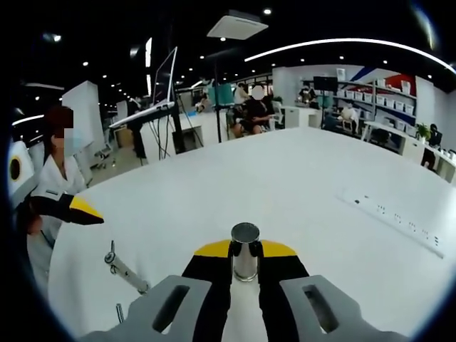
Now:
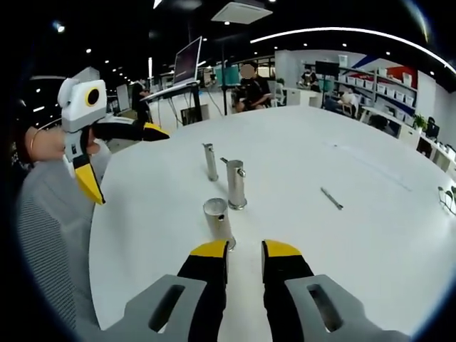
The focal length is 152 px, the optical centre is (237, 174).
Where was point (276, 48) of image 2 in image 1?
[273, 65]
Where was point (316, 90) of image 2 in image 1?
[315, 107]
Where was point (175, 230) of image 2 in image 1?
out of view
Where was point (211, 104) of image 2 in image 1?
[206, 125]
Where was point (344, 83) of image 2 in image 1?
[343, 97]
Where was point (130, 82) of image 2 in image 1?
[129, 98]
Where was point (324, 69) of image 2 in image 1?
[322, 84]
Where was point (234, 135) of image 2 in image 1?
[199, 187]
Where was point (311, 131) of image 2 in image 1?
[317, 172]
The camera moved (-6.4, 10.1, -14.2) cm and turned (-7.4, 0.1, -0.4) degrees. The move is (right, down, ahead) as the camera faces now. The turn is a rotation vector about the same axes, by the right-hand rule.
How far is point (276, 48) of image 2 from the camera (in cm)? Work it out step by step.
Match in image 1: (273, 65)
Lens distortion: too large to triangulate
Estimated depth ≈ 416.6 cm
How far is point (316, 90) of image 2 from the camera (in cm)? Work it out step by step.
Match in image 1: (315, 107)
Lens distortion: too large to triangulate
Estimated depth ≈ 335.9 cm
